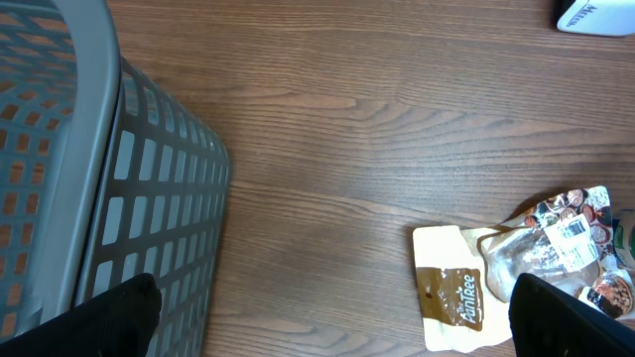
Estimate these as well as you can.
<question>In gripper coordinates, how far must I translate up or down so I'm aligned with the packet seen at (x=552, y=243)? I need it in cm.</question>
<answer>13.4 centimeters down.</answer>
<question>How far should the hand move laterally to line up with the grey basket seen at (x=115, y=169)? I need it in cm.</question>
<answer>10.5 centimeters to the left.</answer>
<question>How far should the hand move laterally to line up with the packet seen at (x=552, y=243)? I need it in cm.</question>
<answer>24.4 centimeters to the right.</answer>
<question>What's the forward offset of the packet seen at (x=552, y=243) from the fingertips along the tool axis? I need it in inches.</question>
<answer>Around 7.9 inches.</answer>
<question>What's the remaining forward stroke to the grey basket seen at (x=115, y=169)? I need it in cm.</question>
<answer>Around 8.1 centimeters.</answer>
